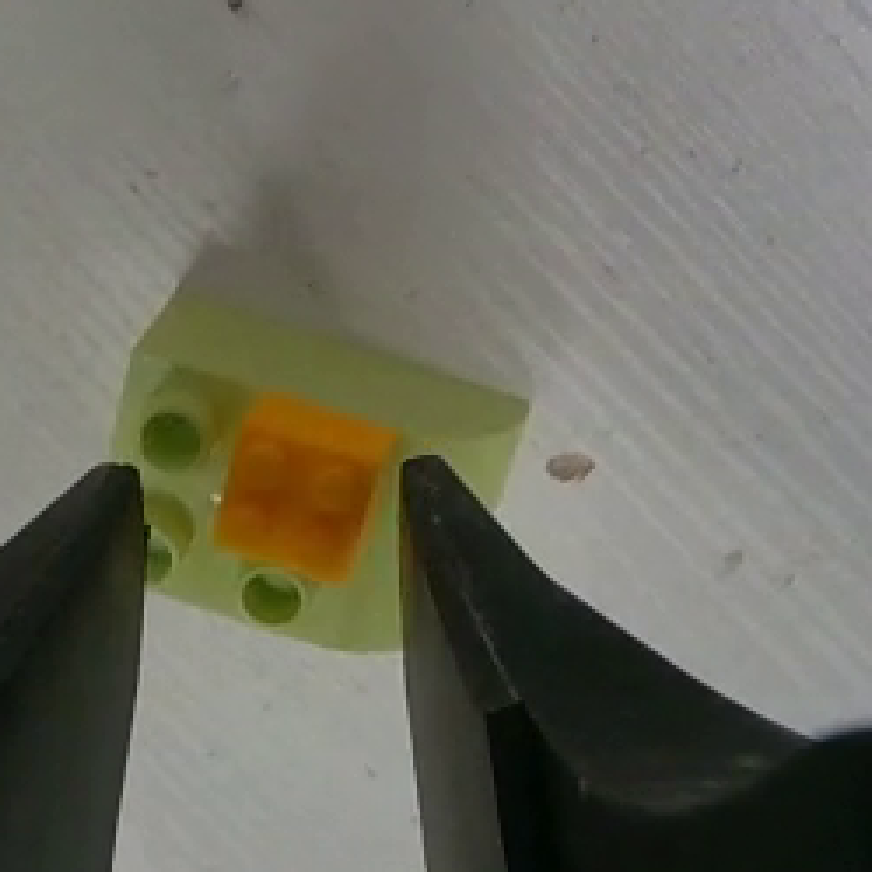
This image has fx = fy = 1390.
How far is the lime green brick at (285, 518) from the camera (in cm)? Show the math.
Actual size: about 3.5 cm
Opposite edges: (252, 620), (344, 345)
Size in pixels = sqrt((344 - 252)^2 + (620 - 345)^2) = 290 px
Depth = focal length * actual size / size in pixels = 1390 * 3.5 / 290 = 16.8 cm
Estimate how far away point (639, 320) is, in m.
0.168
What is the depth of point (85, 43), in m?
0.166
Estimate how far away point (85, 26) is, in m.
0.166
